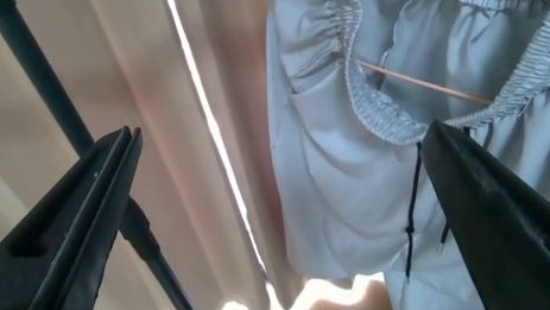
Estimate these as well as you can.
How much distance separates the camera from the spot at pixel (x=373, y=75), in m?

0.402 meters.

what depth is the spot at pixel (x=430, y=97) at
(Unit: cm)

37.6 centimeters.

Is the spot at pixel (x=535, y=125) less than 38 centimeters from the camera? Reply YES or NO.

YES.

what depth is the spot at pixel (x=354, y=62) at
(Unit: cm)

38.7 centimeters.

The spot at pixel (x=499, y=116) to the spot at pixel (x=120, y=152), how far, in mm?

288 millimeters.

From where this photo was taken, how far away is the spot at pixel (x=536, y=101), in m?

0.284 meters.

